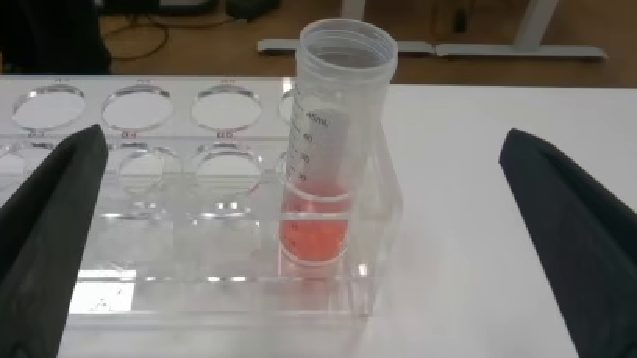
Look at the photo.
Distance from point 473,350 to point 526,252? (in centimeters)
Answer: Roughly 6.6 cm in a straight line.
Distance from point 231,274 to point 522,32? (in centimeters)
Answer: Roughly 173.1 cm in a straight line.
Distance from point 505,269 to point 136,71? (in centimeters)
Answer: Roughly 147.8 cm in a straight line.
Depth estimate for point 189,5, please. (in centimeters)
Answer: About 175.3 cm from the camera.
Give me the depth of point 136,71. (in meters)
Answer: About 1.520 m.
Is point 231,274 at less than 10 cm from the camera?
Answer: Nope.
